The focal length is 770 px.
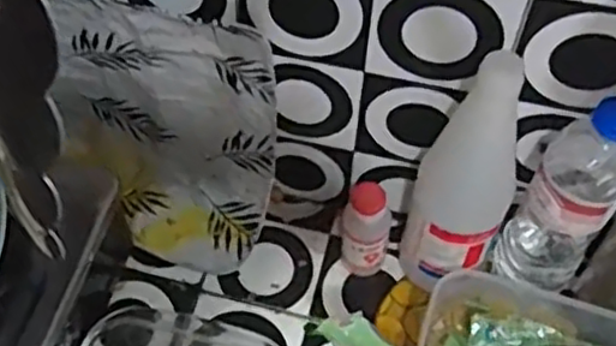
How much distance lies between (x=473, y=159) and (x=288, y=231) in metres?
0.221

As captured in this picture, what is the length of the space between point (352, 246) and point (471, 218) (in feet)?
0.387

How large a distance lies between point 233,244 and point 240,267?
0.087 ft

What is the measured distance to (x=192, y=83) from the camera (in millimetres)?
648

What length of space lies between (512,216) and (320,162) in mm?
172

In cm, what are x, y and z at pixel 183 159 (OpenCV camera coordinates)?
(-12.0, -1.3, 73.1)

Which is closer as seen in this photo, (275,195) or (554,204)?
(554,204)

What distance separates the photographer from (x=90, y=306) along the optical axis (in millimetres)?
674

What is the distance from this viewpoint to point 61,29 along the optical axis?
2.003ft

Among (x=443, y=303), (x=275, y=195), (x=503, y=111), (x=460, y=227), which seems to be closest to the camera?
(x=503, y=111)

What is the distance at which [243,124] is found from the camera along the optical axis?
0.675 meters

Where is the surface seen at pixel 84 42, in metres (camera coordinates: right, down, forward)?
(-0.186, -0.108, 0.625)

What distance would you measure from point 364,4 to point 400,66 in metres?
0.064

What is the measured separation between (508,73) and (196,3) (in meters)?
0.236

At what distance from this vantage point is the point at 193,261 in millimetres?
711

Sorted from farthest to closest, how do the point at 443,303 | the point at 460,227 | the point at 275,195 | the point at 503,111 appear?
the point at 275,195 → the point at 443,303 → the point at 460,227 → the point at 503,111

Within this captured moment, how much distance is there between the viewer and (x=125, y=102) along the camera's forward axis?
0.698 meters

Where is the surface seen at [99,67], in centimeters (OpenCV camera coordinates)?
(-18.2, -9.2, 65.7)

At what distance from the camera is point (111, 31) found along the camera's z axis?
0.607 meters

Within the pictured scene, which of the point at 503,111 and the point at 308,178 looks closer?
the point at 503,111

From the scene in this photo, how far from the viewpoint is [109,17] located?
1.942 ft

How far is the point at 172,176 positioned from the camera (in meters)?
0.740
